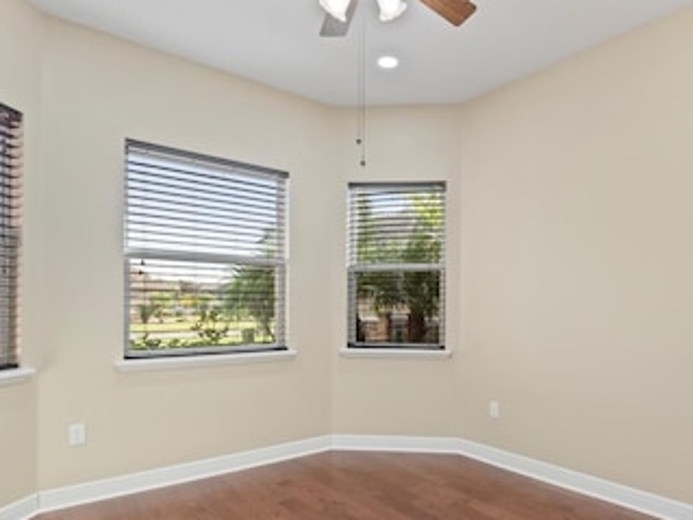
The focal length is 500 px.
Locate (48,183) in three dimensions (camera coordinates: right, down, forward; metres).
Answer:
(-1.62, -0.40, 3.08)

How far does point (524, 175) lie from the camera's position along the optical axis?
345cm

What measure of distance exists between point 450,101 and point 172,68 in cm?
196

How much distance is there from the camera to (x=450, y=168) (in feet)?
12.9

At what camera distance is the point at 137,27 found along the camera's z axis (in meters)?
3.20

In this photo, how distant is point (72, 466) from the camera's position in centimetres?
303

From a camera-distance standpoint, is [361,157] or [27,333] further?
[361,157]

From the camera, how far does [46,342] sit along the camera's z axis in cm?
303

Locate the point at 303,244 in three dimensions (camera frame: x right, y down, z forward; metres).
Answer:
(-0.30, -0.09, 3.95)

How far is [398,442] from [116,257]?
237cm

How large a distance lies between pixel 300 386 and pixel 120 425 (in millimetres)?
1230

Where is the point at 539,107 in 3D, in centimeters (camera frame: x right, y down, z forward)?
(134, -102, 338)

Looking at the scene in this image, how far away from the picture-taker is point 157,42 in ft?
11.0

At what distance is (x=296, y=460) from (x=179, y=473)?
31.6 inches

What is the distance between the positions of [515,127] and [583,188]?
75 centimetres

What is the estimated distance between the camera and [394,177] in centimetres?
403

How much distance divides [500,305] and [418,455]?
1.30 metres

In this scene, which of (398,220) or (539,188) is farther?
(398,220)

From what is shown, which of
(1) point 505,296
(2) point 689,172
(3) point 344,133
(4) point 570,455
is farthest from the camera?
(3) point 344,133

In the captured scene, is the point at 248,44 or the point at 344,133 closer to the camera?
the point at 248,44

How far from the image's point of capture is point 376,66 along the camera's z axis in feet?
11.3

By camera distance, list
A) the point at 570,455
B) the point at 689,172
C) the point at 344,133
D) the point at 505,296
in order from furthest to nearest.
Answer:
1. the point at 344,133
2. the point at 505,296
3. the point at 570,455
4. the point at 689,172

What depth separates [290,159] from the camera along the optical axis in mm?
3939
